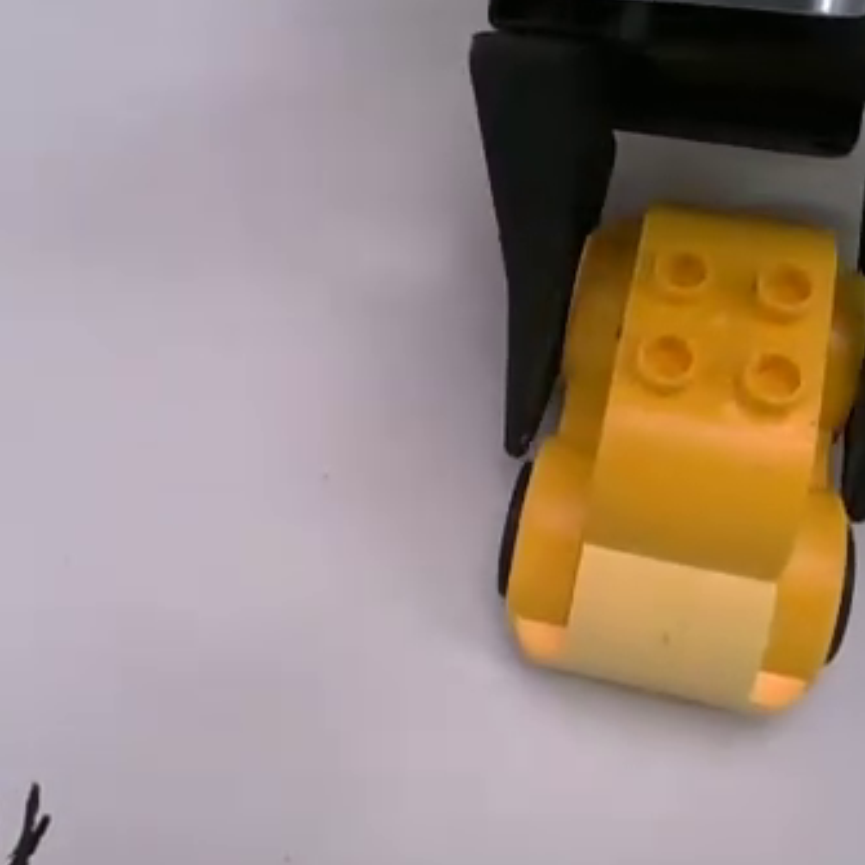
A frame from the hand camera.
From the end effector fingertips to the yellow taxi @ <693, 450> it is 80 mm.
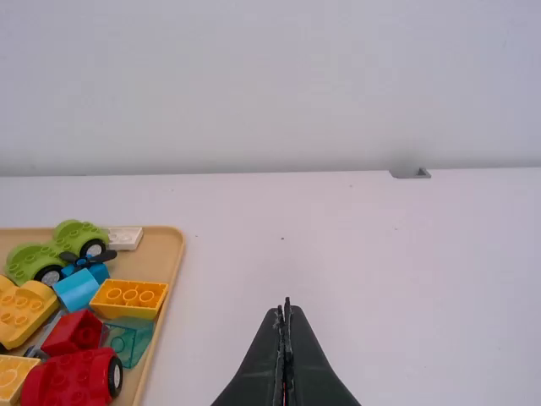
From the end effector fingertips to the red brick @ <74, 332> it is 247 mm.
